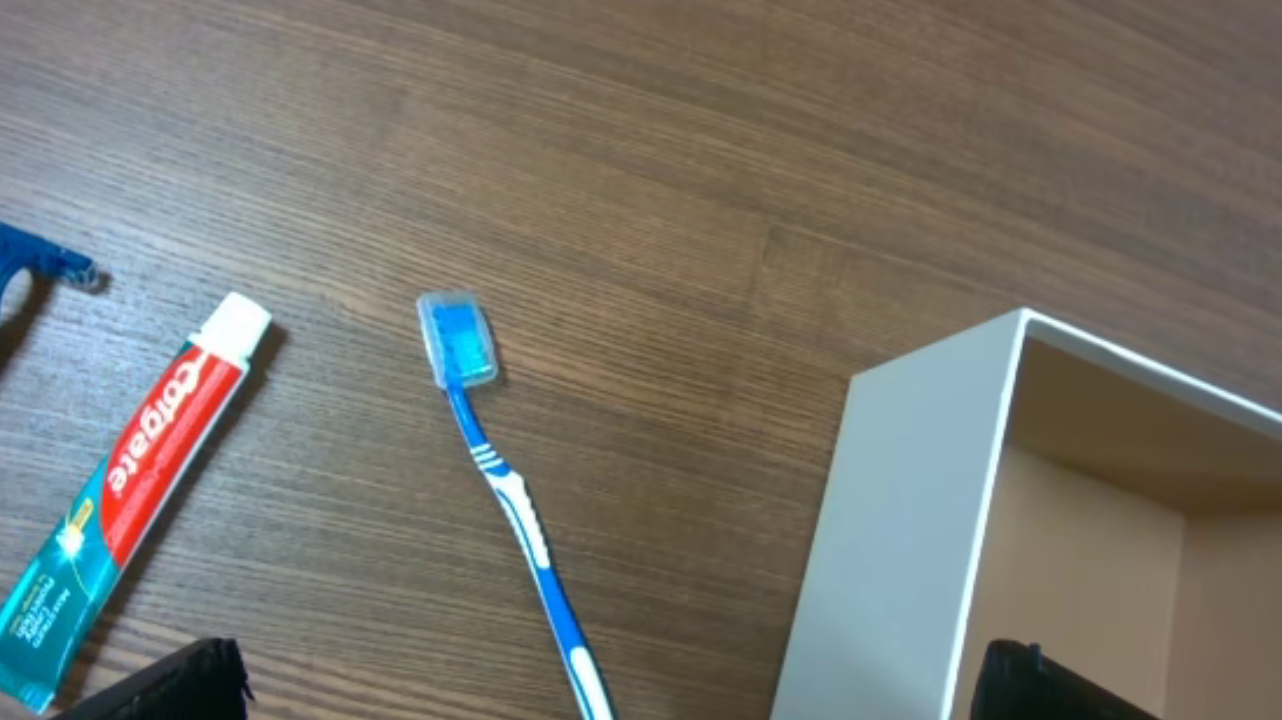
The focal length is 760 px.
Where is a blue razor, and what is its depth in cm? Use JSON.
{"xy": [17, 251], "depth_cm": 25.4}
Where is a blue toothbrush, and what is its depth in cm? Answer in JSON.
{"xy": [455, 326], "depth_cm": 28.3}
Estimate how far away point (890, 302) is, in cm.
34.1
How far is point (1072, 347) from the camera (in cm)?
23.9
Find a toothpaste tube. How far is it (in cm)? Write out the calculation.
Position in the image: (22, 651)
Endpoints: (0, 689), (247, 300)
Apparent size = √((247 - 0)² + (689 - 300)²) = 461 px
Real size ≈ 14.4 cm
Distance from the camera = focal length × real size / apparent size = 760 × 14.4 / 461 = 23.7 cm
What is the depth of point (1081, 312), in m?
0.365
